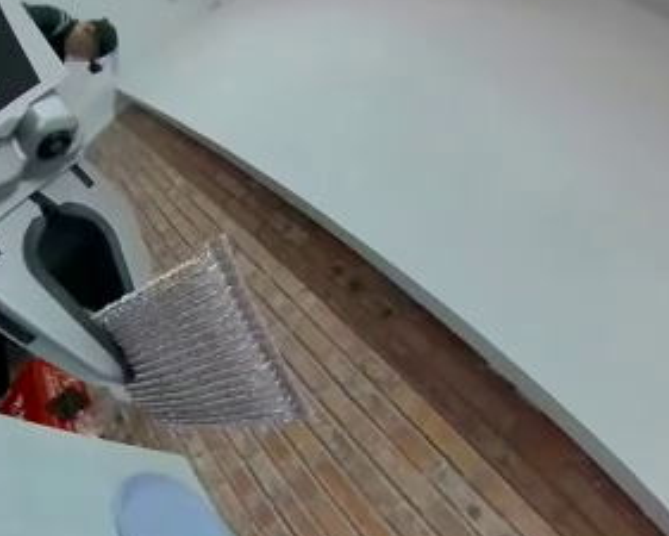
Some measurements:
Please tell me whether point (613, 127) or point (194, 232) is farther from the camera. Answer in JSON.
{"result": "point (194, 232)"}

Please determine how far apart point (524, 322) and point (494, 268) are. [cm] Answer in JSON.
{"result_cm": 12.1}

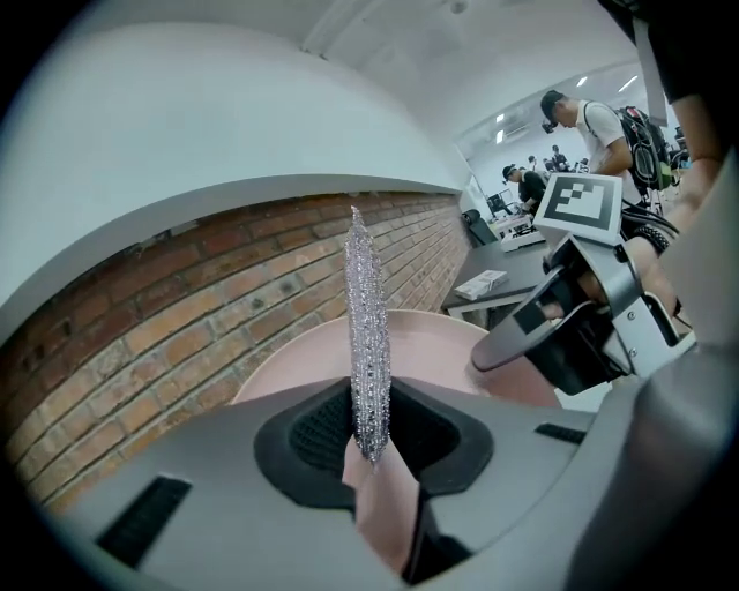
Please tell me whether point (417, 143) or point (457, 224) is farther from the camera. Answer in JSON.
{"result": "point (457, 224)"}

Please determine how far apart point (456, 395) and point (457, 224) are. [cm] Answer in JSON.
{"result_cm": 208.1}

